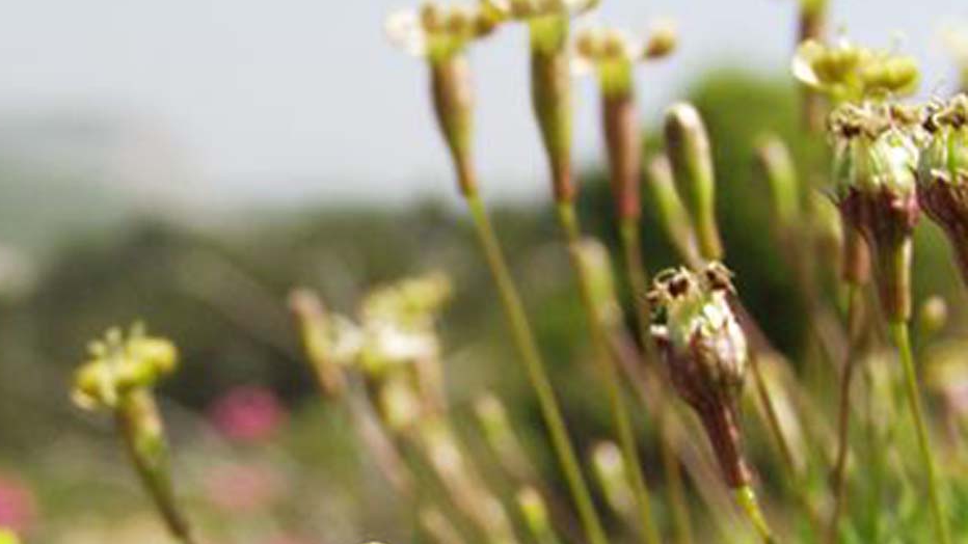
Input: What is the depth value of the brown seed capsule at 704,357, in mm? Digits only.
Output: 173
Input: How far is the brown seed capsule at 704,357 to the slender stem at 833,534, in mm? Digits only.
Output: 19
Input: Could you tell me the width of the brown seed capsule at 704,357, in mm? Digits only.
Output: 6
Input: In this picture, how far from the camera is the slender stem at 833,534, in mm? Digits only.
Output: 182
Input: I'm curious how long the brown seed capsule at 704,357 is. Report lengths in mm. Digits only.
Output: 16
